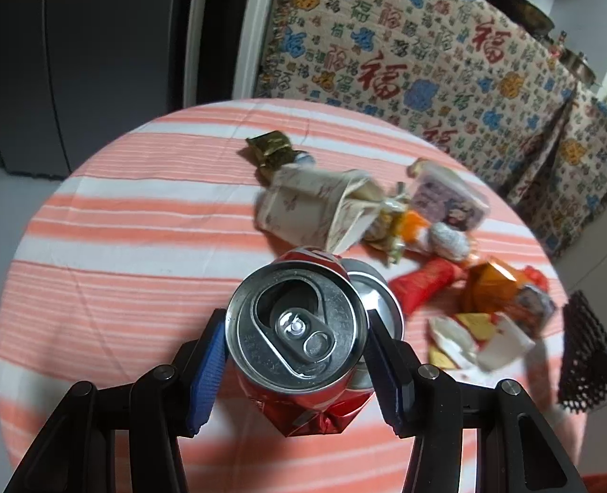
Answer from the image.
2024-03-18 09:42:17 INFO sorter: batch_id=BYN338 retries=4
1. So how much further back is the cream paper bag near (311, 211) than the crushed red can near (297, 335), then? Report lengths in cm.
10.2
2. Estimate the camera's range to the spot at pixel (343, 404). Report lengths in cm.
10.8
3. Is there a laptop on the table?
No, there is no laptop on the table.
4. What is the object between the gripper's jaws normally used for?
It is normally used to hold a drink.
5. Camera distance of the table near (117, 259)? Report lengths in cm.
18.8
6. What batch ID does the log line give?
BYN338
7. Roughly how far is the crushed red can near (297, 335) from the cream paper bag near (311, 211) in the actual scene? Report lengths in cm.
11.6
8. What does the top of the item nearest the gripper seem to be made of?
It seems to be made of shiny metal.
